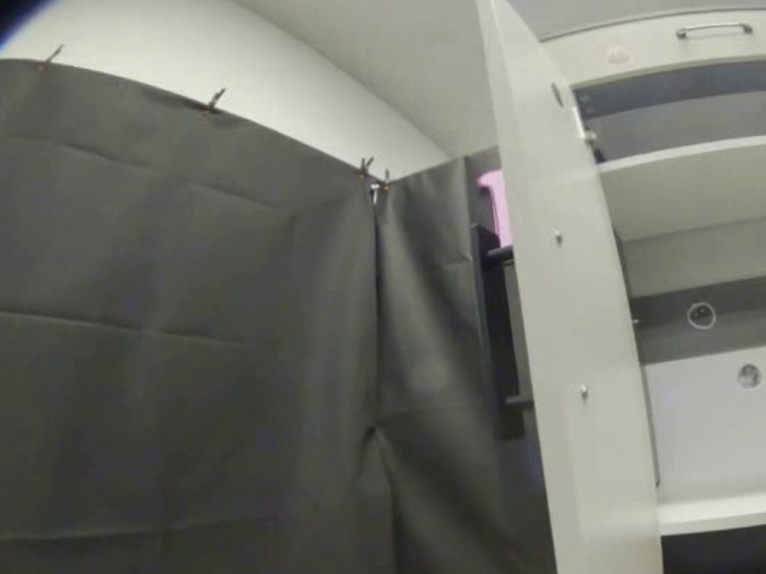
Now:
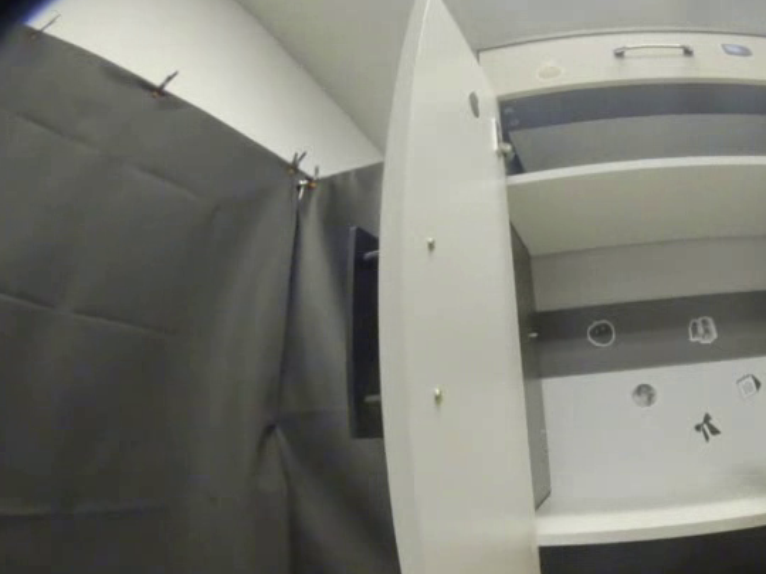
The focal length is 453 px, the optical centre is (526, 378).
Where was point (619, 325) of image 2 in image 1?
[718, 306]
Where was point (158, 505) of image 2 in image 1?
[258, 512]
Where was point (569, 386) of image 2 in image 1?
[674, 371]
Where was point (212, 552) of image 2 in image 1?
[314, 555]
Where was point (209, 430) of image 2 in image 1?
[308, 436]
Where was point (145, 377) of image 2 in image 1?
[239, 389]
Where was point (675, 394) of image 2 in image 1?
out of view
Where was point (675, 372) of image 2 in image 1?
out of view
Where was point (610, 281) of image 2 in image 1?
[705, 263]
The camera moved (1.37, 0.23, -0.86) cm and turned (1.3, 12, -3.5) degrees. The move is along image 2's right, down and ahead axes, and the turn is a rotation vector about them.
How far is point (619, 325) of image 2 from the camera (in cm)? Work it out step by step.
In image 1: (718, 306)
Lens distortion: too large to triangulate
Estimated depth ≈ 64.7 cm
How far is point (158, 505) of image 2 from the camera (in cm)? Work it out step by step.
In image 1: (258, 512)
Lens distortion: too large to triangulate
Estimated depth ≈ 52.7 cm
